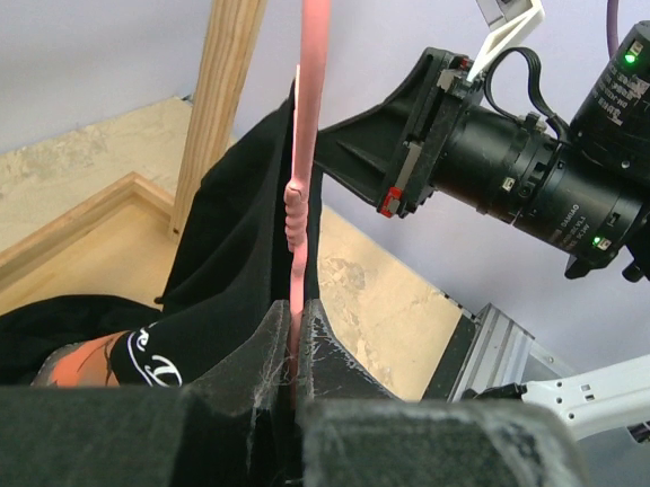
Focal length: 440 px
Input: i need the depth for the surface at 91,130
Output: Around 73.9 cm.
Input: What's the camera's distance to the surface at 81,107?
Output: Around 71.5 cm.
Input: Which is closer to where the photo was taken from, the surface at 425,380 or the surface at 79,280?
Output: The surface at 79,280.
Input: Distance of the surface at 607,317 from camera < 120 cm?
Output: Yep.
Input: Where along the depth axis is the surface at 460,32, counting from the camera?
Output: Around 61.5 cm.
Input: Can you measure the surface at 425,380 to the surface at 79,280?
Output: Around 50.1 cm.
Input: From the camera, how far is the surface at 66,269?
Output: Around 55.7 cm.
Input: If you stretched a string from the surface at 460,32 straight to the surface at 81,107, how long would it be?
Output: Around 60.9 cm.
